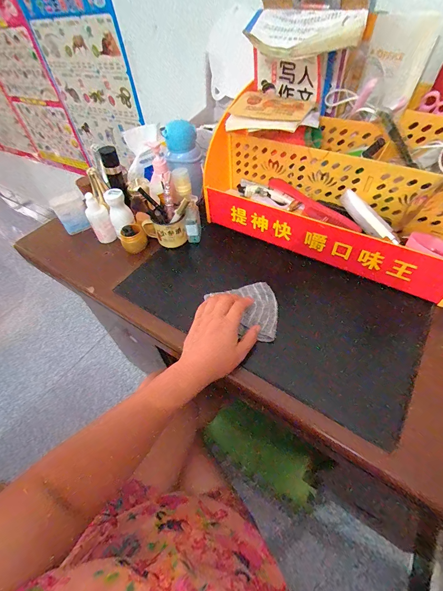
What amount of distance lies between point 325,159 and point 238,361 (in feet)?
1.33

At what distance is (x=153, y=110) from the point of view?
33.30 inches

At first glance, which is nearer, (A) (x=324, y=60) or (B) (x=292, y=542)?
(A) (x=324, y=60)

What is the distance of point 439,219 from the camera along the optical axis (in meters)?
0.47

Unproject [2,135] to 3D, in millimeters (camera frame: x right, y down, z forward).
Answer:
(-896, -658, 1121)

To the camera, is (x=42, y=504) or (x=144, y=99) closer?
(x=42, y=504)

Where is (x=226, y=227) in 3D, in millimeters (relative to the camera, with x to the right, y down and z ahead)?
(12, -158, 633)

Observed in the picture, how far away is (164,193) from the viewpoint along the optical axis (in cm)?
55.5

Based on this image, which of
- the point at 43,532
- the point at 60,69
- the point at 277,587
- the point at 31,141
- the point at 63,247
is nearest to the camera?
the point at 43,532

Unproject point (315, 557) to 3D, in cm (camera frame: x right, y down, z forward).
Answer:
(28.2, 78.8, 82.3)

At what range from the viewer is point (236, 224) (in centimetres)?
61.2

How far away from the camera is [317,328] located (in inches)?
24.15

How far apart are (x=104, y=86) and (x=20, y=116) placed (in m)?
0.46

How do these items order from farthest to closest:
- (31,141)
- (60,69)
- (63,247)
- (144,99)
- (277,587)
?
1. (31,141)
2. (60,69)
3. (144,99)
4. (63,247)
5. (277,587)

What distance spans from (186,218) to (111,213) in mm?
160

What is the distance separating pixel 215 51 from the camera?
63.9cm

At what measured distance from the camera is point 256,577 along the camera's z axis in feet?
1.17

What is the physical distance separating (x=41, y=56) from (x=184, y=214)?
2.711 ft

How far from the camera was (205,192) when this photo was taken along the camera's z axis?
590 millimetres

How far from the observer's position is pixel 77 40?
2.612 feet

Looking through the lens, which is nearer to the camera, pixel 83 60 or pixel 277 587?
pixel 277 587

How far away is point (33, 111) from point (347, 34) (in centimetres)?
120.7

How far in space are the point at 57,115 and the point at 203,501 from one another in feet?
4.74
